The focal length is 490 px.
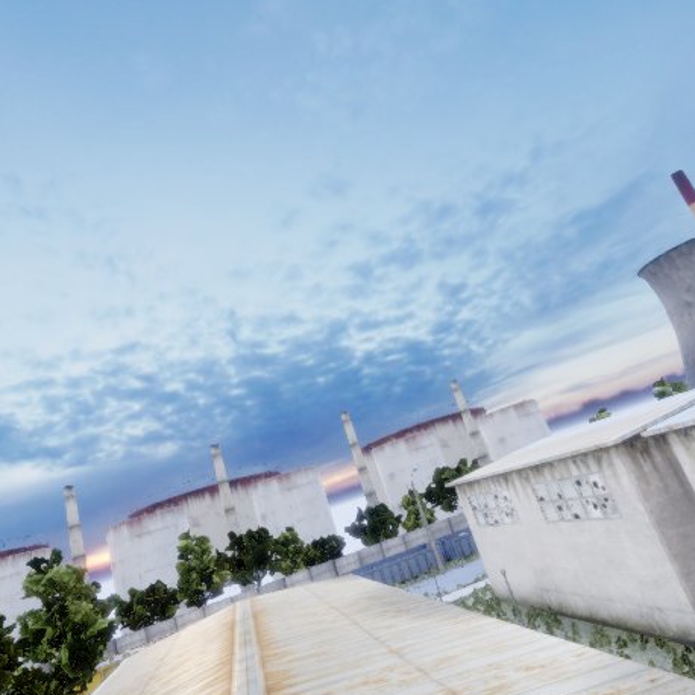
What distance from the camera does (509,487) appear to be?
2849 cm

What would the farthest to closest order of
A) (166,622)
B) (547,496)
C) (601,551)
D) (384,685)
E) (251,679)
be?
(166,622)
(547,496)
(601,551)
(251,679)
(384,685)

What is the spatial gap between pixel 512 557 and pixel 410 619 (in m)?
17.7

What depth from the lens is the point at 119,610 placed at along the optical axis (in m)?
51.3

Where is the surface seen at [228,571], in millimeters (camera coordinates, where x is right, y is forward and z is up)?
(-13731, 55211, -25949)

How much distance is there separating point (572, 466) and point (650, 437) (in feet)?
11.8

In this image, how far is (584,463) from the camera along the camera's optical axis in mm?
22192

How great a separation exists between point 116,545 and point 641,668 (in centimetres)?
8584

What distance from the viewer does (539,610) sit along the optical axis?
2833 centimetres

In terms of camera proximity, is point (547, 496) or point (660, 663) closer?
point (660, 663)

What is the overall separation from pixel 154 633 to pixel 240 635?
39015mm

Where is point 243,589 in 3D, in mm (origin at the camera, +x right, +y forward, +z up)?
(-16800, 77387, -39293)

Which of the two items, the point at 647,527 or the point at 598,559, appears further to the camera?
the point at 598,559

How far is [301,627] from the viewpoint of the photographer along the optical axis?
16.9 meters

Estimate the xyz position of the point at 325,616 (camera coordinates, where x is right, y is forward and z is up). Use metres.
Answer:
(-0.84, 17.93, -10.09)

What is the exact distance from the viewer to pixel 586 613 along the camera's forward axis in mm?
24394

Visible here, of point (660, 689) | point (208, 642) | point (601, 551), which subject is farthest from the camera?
point (601, 551)

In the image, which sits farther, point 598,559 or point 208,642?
point 598,559

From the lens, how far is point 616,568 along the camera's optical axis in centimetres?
2174

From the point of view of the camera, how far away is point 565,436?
31.3m

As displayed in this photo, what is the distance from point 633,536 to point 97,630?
28.4 m

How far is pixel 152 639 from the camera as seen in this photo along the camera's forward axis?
159ft

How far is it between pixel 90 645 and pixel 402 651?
968 inches
